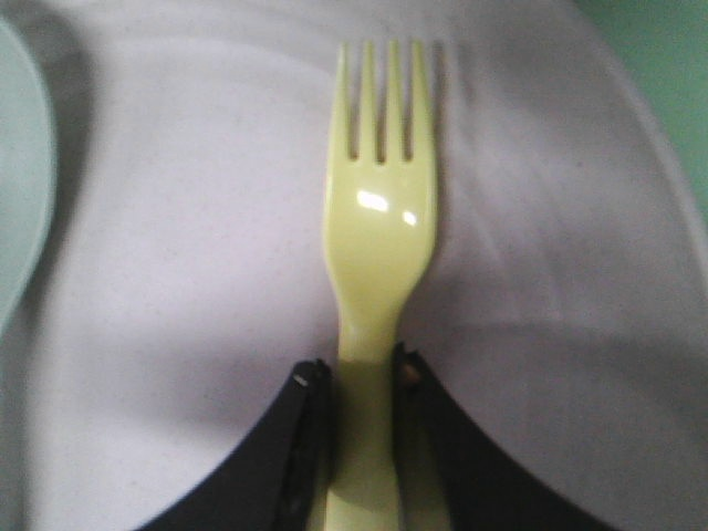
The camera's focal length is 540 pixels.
Check whether the distance from the camera to the point at (247,331) exceeds 30 cm. Reply YES or NO.
NO.

Say the depth of the point at (308,320). Roughly is fine.
13 cm.

Please determine how far apart the point at (247,331) and the point at (633,416) are. Roughly is fine.
9 cm.

